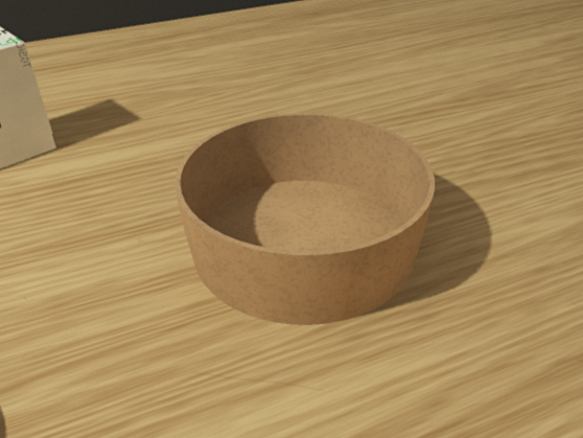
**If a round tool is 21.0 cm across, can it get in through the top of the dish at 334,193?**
no

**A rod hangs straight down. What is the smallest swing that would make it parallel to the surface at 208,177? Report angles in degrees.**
4 deg

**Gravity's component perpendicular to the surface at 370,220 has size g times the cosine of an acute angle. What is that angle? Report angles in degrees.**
0 deg

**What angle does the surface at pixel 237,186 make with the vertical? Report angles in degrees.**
6 deg

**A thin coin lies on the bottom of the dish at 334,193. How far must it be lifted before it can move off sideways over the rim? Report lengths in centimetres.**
3.7 cm

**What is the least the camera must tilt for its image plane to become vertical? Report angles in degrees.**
37 deg

